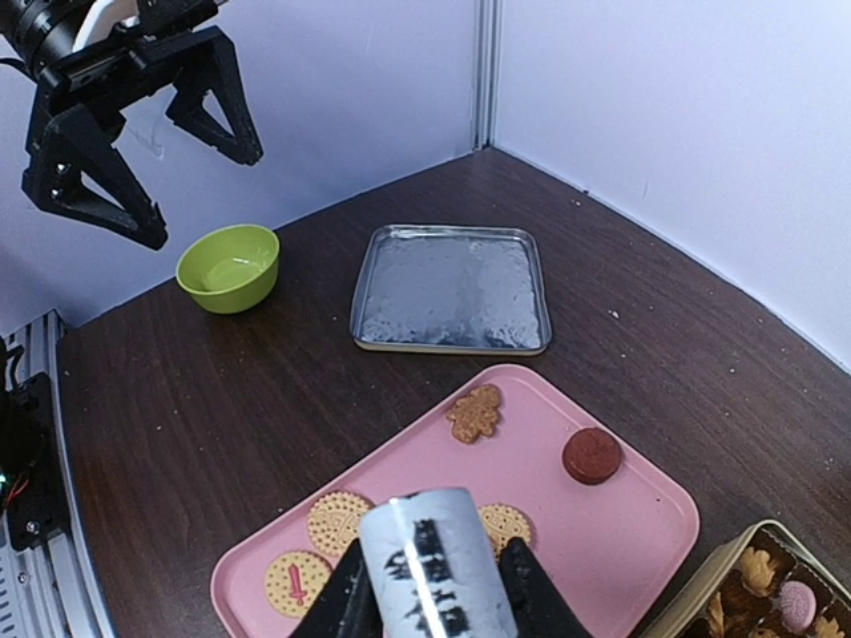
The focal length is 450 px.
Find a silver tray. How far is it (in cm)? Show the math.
Location: (442, 289)
Endpoints: (356, 287), (542, 292)
Span in the image = √((542 - 356)² + (292 - 287)²) = 186 px
Actual span ≈ 19.1 cm
Distance from the camera = focal length · actual span / span in the image = 450 · 19.1 / 186 = 46.2 cm
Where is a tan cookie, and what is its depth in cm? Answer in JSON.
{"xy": [297, 577], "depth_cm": 25.5}
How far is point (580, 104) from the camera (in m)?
0.573
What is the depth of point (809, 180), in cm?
36.0
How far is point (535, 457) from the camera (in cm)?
32.7
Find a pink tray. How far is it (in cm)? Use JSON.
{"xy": [613, 541], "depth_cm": 27.5}
